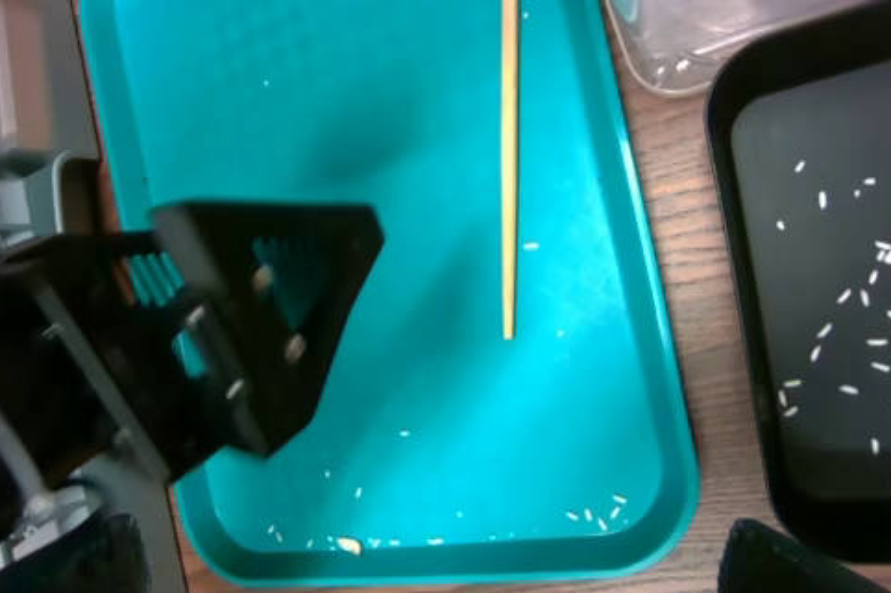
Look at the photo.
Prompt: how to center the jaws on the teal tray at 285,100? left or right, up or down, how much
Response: The offset is 8.3 centimetres left and 4.9 centimetres up.

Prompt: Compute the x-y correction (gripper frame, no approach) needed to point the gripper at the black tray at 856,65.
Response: In gripper coordinates, pointing the fingers straight at the black tray at 856,65 calls for a shift of 15.9 centimetres right and 6.9 centimetres up.

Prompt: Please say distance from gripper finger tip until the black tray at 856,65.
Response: 24.6 centimetres in a straight line.

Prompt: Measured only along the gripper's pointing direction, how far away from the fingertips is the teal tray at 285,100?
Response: I'd say 28.3 centimetres.

